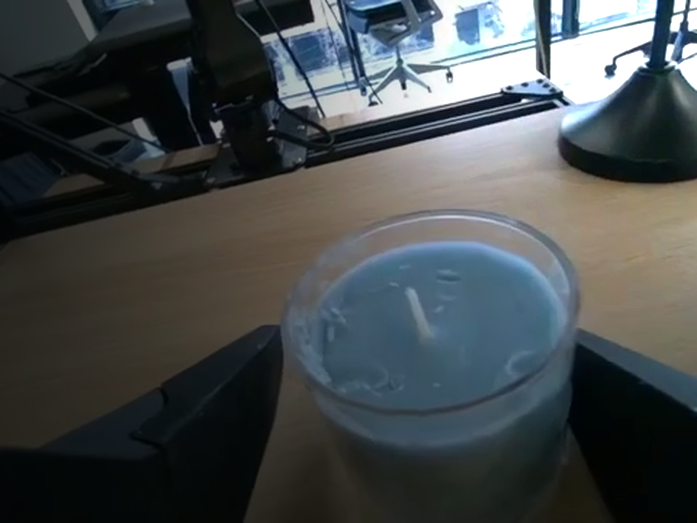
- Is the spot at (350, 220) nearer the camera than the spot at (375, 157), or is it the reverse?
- The spot at (350, 220)
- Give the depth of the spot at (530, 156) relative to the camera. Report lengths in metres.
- 0.441 meters
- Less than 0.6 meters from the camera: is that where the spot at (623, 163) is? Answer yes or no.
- Yes
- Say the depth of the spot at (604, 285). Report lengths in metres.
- 0.302 meters
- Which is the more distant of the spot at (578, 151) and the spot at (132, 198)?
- The spot at (132, 198)
